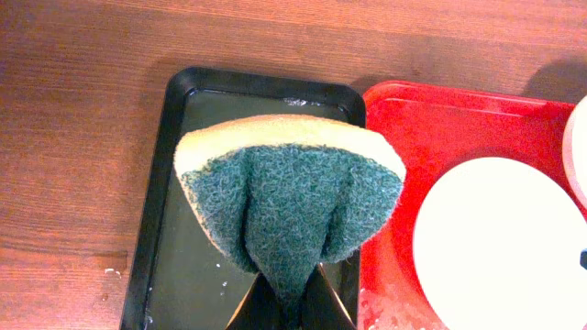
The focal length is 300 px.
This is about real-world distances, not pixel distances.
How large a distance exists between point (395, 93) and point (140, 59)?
0.928 ft

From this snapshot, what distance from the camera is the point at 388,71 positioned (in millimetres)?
346

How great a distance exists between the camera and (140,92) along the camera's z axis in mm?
314

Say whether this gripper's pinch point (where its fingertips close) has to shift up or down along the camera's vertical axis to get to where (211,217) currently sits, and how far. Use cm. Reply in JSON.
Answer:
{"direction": "up", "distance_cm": 2.1}

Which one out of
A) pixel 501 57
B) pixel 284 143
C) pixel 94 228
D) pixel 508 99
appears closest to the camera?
pixel 284 143

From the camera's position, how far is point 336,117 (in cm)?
31.8

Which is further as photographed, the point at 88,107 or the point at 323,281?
the point at 88,107

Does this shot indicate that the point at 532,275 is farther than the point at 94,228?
Yes

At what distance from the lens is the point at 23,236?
27.2cm

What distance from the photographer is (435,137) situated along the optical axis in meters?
0.330

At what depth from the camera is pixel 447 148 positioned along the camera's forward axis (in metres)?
0.329

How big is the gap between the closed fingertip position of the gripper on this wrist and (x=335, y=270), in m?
0.205

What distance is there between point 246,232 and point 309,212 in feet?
0.057

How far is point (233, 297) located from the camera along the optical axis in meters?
0.273

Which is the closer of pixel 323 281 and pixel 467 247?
pixel 323 281

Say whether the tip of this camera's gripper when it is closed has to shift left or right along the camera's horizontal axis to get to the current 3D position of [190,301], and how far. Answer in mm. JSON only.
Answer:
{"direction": "left", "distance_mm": 93}

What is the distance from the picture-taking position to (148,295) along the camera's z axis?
262mm

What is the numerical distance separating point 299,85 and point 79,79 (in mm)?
233

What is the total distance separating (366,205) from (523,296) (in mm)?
332

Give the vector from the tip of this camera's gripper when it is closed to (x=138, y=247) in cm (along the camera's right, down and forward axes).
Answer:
(-12.6, 3.4, 14.6)

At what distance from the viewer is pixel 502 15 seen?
380 millimetres

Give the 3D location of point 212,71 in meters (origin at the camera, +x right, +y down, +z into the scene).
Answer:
(-0.079, -0.091, 0.289)

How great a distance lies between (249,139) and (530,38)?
18.44 inches

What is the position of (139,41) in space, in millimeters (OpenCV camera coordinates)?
(-170, -137, 326)

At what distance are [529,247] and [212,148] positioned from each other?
1.229 ft

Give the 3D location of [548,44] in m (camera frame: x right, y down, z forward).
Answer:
(0.325, -0.155, 0.376)

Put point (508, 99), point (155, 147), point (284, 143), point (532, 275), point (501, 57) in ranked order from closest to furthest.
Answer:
point (284, 143), point (155, 147), point (532, 275), point (508, 99), point (501, 57)
